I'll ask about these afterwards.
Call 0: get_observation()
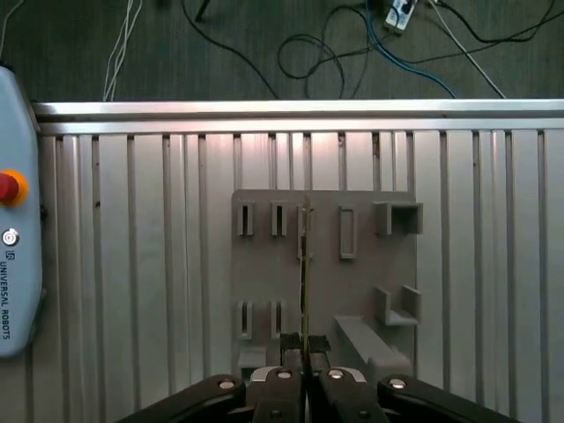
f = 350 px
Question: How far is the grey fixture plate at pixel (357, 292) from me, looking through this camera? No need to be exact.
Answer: roughly 0.39 m

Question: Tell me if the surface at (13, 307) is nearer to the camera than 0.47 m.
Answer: yep

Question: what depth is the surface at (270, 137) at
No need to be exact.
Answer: roughly 0.40 m

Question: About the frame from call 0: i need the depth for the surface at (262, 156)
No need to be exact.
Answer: roughly 0.40 m

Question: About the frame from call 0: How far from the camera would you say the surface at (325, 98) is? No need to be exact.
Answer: roughly 1.24 m

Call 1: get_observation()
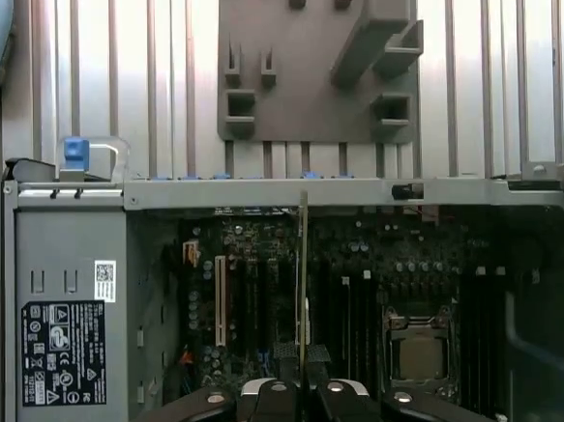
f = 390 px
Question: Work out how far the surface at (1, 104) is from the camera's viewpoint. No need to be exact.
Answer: roughly 0.39 m

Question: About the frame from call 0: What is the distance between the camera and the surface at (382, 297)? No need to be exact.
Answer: roughly 0.37 m

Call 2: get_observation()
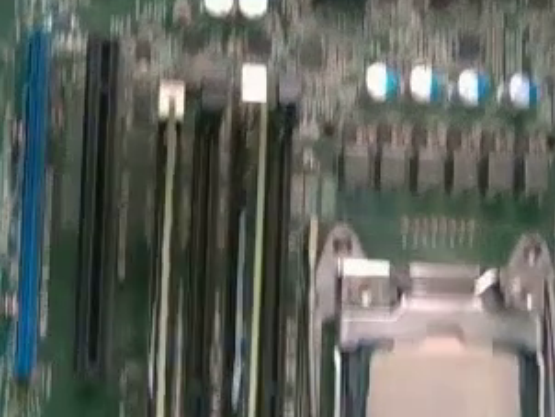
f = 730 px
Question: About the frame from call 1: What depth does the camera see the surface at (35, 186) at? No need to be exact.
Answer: roughly 0.23 m

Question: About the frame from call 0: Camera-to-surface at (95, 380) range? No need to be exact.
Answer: roughly 0.39 m

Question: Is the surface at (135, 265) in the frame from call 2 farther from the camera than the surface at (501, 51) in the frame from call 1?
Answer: nope

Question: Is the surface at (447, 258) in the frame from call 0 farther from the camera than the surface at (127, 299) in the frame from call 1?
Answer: yep

